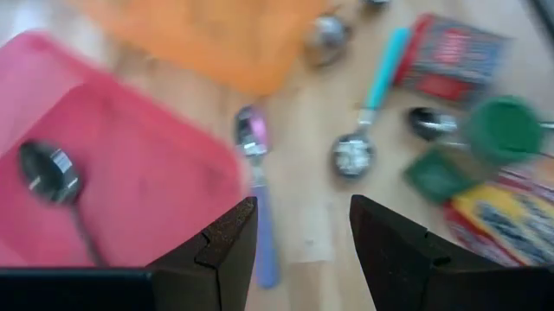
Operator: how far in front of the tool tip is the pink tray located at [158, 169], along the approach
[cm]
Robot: Around 15.8 cm forward.
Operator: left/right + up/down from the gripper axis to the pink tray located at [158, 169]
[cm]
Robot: The gripper should go 12.9 cm left and 5.0 cm down.
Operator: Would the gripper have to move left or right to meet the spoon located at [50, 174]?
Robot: Confirmed: left.
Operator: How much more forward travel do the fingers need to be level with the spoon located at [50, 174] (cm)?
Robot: Something like 13.8 cm.
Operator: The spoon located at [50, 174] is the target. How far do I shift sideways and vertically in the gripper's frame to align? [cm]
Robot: In the gripper's own frame, pointing the fingers straight at the spoon located at [50, 174] calls for a shift of 22.1 cm left and 4.6 cm down.
